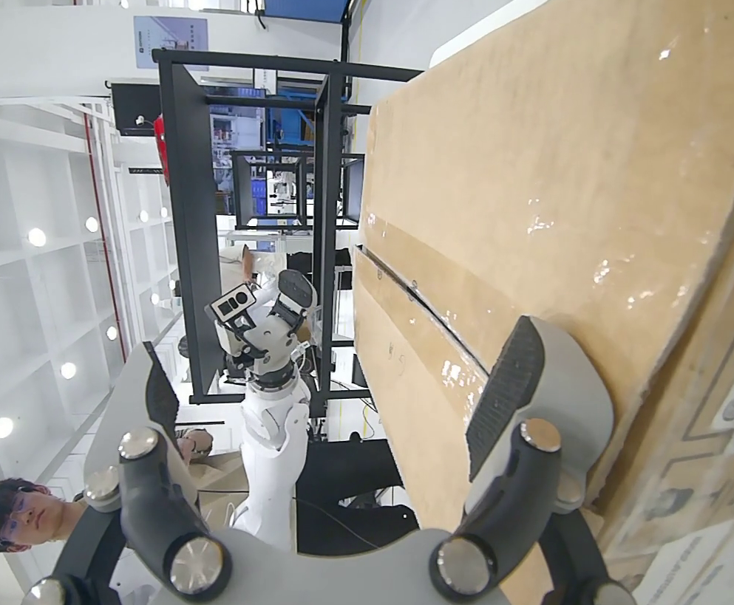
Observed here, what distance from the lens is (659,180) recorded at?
0.293 feet

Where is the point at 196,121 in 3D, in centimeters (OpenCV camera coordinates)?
(-42.5, -44.4, 85.9)

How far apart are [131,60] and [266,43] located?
1253 millimetres

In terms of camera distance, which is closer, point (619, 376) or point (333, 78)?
point (619, 376)

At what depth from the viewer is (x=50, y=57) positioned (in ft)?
9.708

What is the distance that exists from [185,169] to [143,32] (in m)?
3.458

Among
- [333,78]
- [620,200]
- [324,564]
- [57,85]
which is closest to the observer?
[324,564]

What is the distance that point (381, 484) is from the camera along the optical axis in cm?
99.7

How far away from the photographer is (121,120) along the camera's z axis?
3.256m

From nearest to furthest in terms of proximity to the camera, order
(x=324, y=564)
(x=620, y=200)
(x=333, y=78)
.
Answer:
(x=324, y=564)
(x=620, y=200)
(x=333, y=78)

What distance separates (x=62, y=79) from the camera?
10.002 feet

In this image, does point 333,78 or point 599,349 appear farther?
point 333,78

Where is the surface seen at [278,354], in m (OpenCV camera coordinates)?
(-0.120, 0.075, 0.470)

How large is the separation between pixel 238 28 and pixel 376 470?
3.769m

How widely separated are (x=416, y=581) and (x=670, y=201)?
102 mm

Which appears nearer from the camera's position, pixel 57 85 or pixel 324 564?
pixel 324 564

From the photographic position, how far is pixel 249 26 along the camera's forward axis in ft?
10.102

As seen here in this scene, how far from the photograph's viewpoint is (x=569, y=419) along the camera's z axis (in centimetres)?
8.6

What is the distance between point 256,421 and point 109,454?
19.25 inches

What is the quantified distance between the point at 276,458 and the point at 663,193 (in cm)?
59.0

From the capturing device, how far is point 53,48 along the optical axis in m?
2.934

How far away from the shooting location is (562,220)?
0.120m

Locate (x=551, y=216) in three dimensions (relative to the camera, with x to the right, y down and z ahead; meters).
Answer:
(0.062, -0.028, 0.124)
